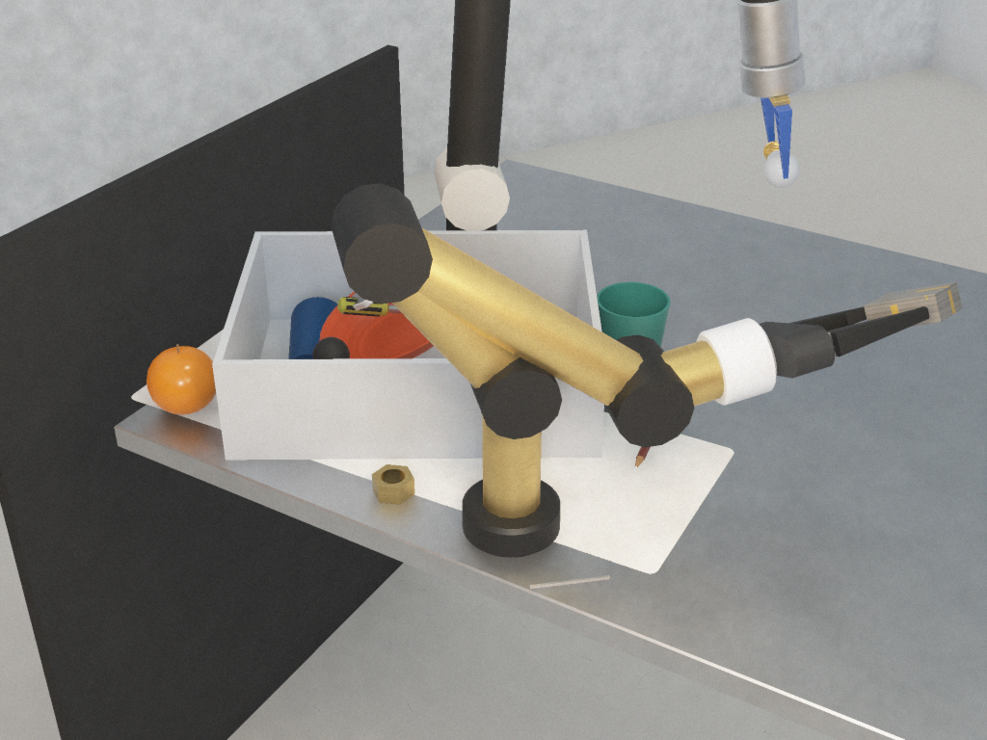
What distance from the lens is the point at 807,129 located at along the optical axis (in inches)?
176.37

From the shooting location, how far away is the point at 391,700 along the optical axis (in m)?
2.303

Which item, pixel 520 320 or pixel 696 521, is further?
pixel 696 521

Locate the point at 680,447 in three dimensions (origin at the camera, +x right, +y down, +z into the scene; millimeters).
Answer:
(201, 83, 1425)

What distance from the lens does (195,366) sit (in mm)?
1445

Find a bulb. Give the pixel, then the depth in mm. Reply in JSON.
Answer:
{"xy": [776, 167], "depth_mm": 1682}

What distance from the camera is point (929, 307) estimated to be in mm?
1242

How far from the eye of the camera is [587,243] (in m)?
1.570

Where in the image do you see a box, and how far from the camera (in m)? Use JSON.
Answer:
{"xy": [911, 300], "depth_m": 1.251}

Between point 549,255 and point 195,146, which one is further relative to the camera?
point 195,146

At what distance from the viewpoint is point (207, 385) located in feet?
4.768

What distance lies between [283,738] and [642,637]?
121.7 centimetres

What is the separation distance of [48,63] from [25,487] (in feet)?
7.034

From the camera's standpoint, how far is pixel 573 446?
1.403 m

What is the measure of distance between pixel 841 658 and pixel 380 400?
520mm

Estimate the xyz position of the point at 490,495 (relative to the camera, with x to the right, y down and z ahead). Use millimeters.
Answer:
(-3, 120, 1265)

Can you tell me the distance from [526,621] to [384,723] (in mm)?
352

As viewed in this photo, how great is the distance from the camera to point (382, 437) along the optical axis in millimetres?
1395

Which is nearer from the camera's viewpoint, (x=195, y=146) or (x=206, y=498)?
(x=195, y=146)
